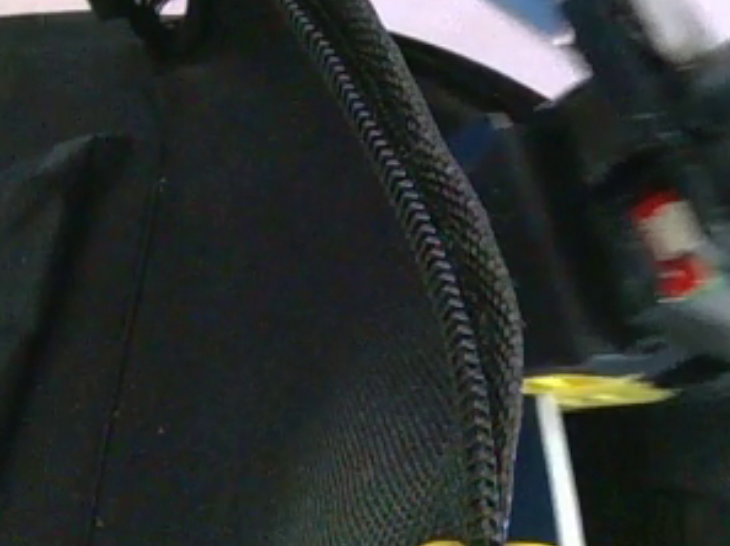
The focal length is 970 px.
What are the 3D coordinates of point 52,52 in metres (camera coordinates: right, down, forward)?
(-0.106, -0.076, 0.342)

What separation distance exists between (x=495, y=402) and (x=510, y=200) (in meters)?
0.111

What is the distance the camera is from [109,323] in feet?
1.030

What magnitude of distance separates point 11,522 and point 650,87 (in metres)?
0.217

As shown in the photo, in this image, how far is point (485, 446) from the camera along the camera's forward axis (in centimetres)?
9.4

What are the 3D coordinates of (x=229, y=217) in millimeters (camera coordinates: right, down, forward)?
(-41, -18, 310)

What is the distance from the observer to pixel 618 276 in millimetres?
181

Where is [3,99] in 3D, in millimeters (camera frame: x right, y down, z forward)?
(-120, -59, 337)

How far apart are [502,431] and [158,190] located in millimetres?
250

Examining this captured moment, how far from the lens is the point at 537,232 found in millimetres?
196

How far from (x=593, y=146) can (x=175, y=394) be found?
16.3cm

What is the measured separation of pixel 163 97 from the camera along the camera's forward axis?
0.337 meters

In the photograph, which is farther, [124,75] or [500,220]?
[124,75]

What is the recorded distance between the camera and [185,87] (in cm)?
33.4

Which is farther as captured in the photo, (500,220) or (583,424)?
(583,424)

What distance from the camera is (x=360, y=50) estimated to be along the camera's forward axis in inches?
4.35

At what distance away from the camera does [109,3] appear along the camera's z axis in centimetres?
34.7

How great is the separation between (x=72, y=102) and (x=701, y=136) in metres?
0.230

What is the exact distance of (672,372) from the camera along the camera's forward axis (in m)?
0.202

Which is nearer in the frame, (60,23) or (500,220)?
(500,220)

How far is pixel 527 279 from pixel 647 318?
30 millimetres
